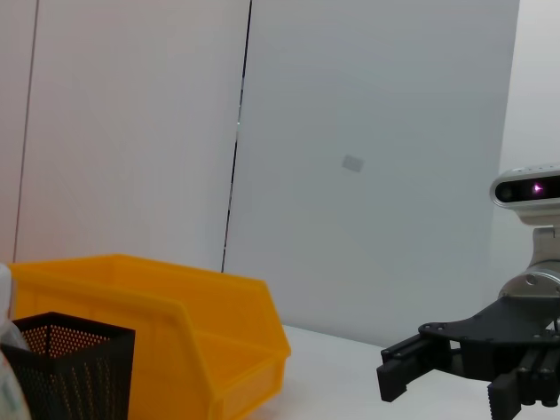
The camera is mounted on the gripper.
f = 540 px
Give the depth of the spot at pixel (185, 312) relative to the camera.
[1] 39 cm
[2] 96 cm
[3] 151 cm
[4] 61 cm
[1] 39 cm
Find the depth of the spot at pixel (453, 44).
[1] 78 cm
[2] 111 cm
[1] 78 cm
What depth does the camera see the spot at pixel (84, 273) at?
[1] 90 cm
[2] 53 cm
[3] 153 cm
[2] 53 cm
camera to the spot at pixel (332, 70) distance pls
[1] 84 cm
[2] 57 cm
[1] 84 cm
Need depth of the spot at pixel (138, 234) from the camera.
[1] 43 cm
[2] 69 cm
[2] 69 cm
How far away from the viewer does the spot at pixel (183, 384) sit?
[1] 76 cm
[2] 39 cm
[2] 39 cm
